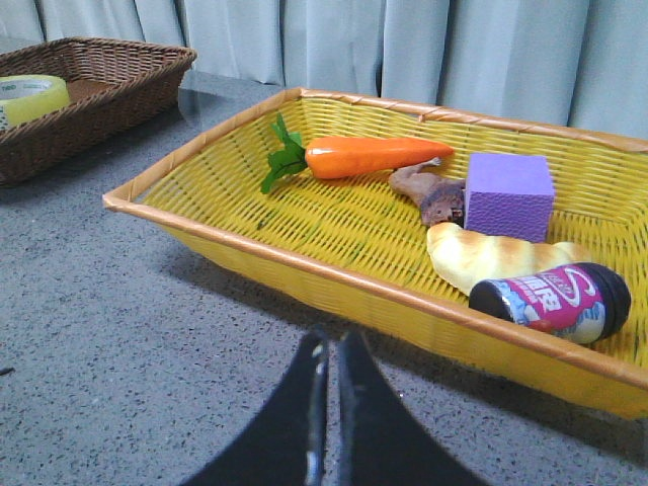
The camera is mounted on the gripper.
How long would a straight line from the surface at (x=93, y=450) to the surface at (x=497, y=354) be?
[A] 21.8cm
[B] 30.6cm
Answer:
A
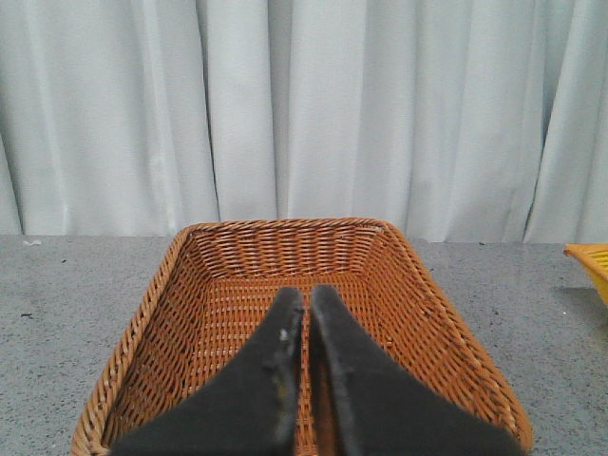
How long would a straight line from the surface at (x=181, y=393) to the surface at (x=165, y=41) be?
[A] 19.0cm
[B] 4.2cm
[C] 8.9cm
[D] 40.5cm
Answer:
D
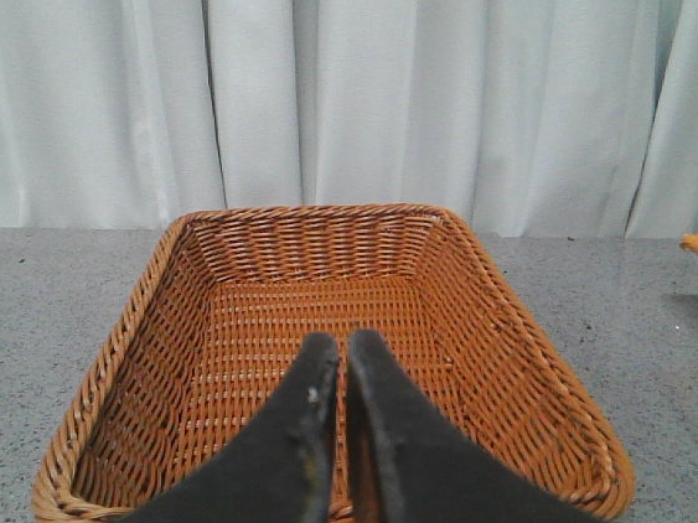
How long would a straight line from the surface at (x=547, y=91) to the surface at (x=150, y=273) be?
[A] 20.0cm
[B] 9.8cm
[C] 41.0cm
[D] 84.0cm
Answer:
C
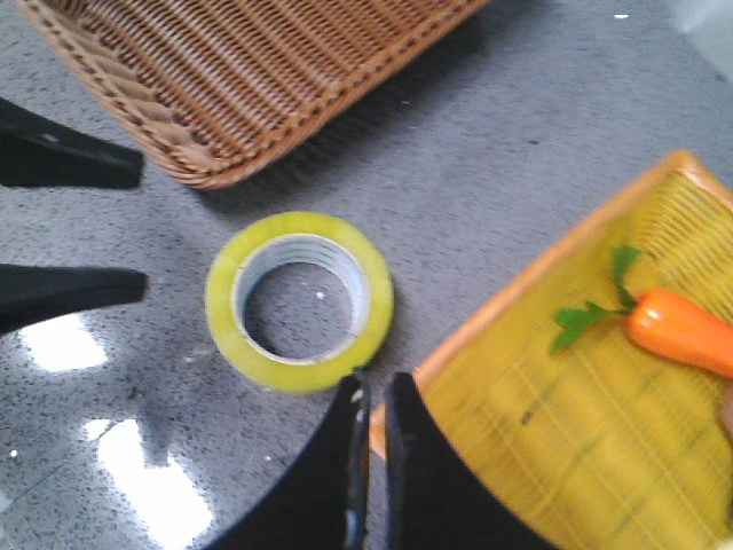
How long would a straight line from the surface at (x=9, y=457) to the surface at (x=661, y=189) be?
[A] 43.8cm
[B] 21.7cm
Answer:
A
